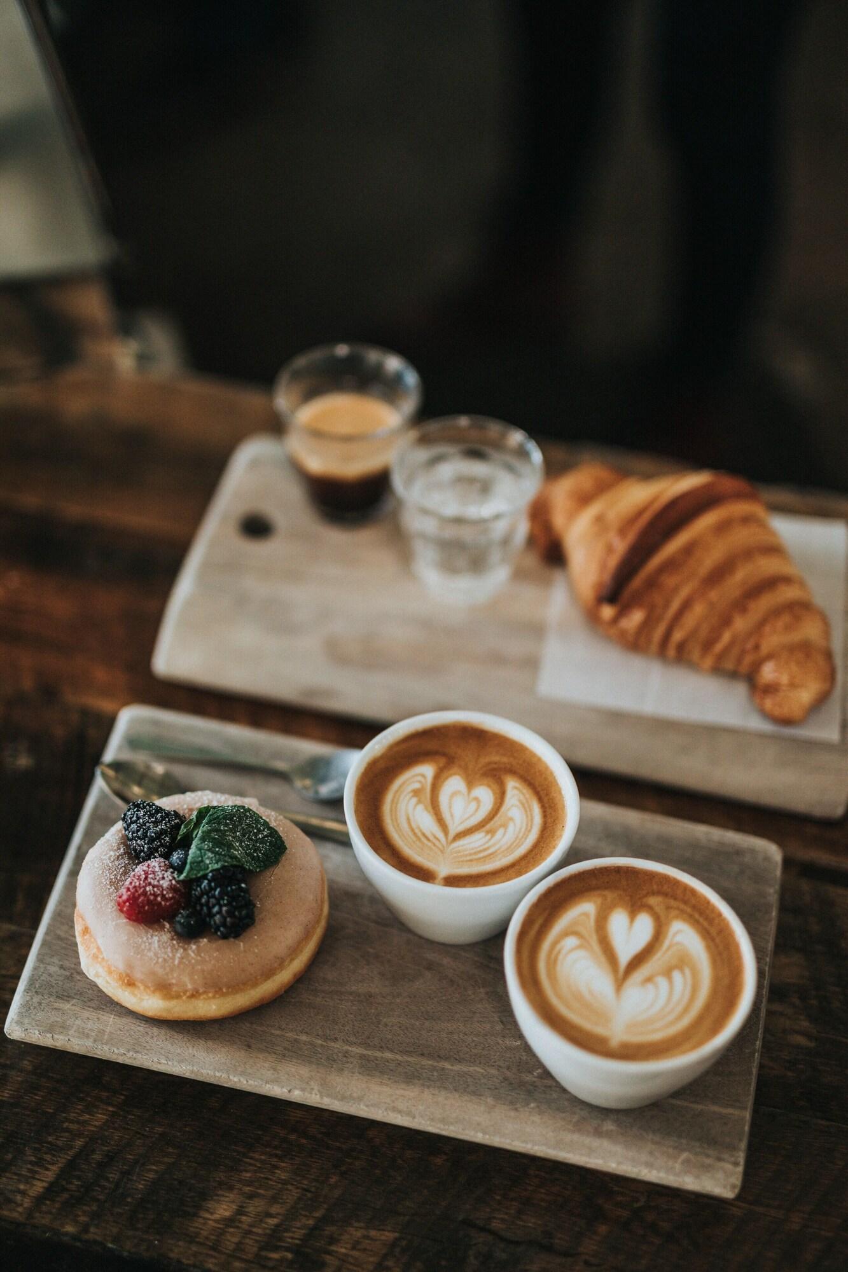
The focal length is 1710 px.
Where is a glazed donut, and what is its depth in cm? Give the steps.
Position in the image: (207, 956)
Edges: (79, 946), (326, 913)
Span in the image = sqrt((326 - 79)**2 + (946 - 913)**2) = 249 px
True span ~ 9.0 cm
Distance = focal length * true span / span in the image = 1710 * 9.0 / 249 = 61.8 cm
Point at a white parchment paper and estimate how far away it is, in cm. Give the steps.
Position in the image: (679, 682)
Edges: (539, 692), (844, 610)
Span in the image = sqrt((844 - 539)**2 + (692 - 610)**2) = 316 px
True span ~ 14.1 cm
Distance = focal length * true span / span in the image = 1710 * 14.1 / 316 = 76.3 cm
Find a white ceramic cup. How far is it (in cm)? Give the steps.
Position in the image: (607, 1068)
Edges: (574, 1094), (704, 885)
Span in the image = sqrt((704 - 574)**2 + (1094 - 885)**2) = 246 px
True span ~ 8.4 cm
Distance = focal length * true span / span in the image = 1710 * 8.4 / 246 = 58.4 cm
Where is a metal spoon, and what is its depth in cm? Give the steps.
Position in the image: (168, 782)
Edges: (97, 769), (347, 833)
Span in the image = sqrt((347 - 97)**2 + (833 - 769)**2) = 258 px
True span ~ 10.4 cm
Distance = focal length * true span / span in the image = 1710 * 10.4 / 258 = 68.9 cm
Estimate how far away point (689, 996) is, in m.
0.599
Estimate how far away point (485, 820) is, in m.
0.647
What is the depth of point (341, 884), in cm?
67.5
